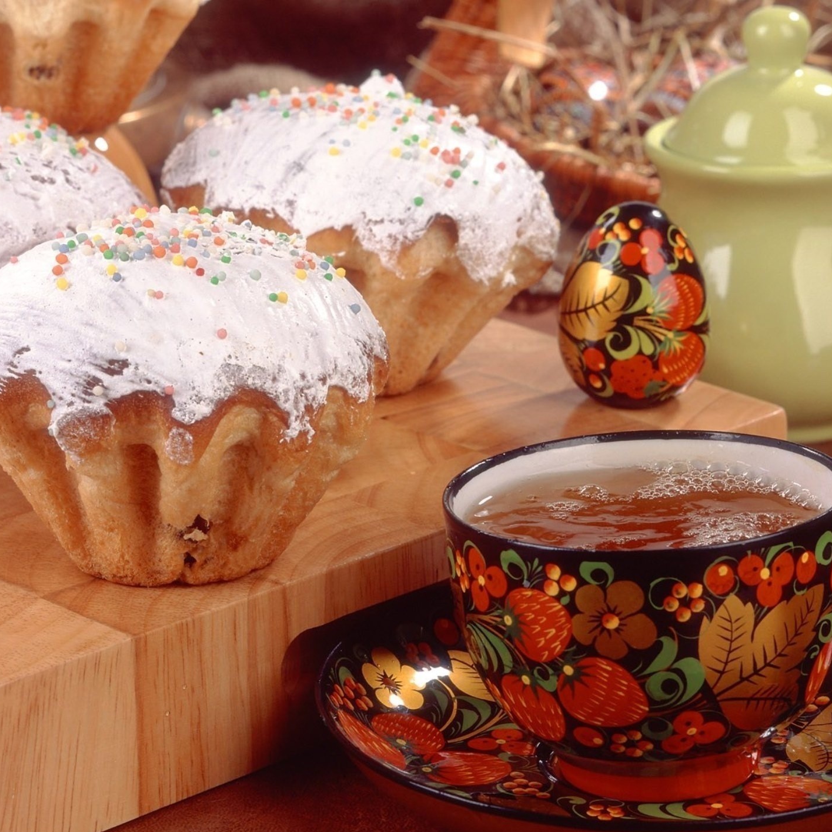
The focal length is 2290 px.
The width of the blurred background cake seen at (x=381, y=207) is 4 inches.
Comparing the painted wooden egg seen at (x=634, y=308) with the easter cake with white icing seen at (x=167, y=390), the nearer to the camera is the easter cake with white icing.
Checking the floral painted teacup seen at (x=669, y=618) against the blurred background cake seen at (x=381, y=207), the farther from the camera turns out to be the blurred background cake.
